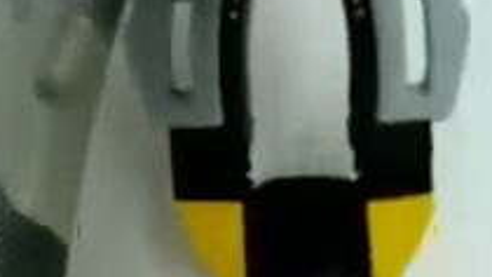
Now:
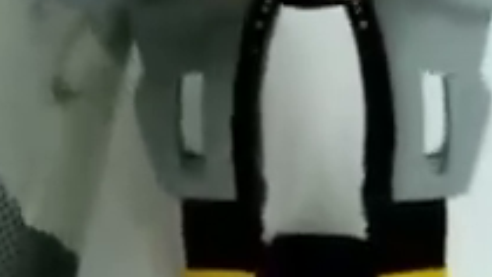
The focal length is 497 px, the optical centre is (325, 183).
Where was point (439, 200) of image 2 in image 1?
[424, 122]
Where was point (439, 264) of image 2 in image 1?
[426, 188]
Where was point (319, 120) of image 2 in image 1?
[305, 75]
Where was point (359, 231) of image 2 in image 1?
[347, 170]
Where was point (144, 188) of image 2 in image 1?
[134, 146]
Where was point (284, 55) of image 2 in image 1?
[269, 16]
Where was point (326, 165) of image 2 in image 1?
[314, 116]
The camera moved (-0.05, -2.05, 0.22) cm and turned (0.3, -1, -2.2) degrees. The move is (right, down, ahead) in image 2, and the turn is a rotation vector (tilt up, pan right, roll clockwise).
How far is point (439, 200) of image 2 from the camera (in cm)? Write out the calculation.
Match in image 1: (424, 122)
Lens distortion: small
Without the rotation = (424, 122) rotated by (-0.3, 1, 2.2) degrees = (435, 128)
Disparity in y = 128 - 200 = -72 px
Pixels from centre = 128 - 183 = -55 px
Depth = (focal length × move down - pixels from centre × move ahead) / disparity = (497 × (-2.05) - (-55) × 0.22) / (-72) = (-1018.85 - (-12.1)) / (-72) = -1006.75 / (-72) = 14.0 cm
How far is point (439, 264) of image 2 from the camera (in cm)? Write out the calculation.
Match in image 1: (426, 188)
Lens distortion: small
Without the rotation = (426, 188) rotated by (-0.3, 1, 2.2) degrees = (435, 195)
Disparity in y = 195 - 264 = -69 px
Pixels from centre = 195 - 183 = 12 px
Depth = (focal length × move down - pixels from centre × move ahead) / disparity = (497 × (-2.05) - 12 × 0.22) / (-69) = (-1018.85 - 2.64) / (-69) = -1021.49 / (-69) = 14.8 cm
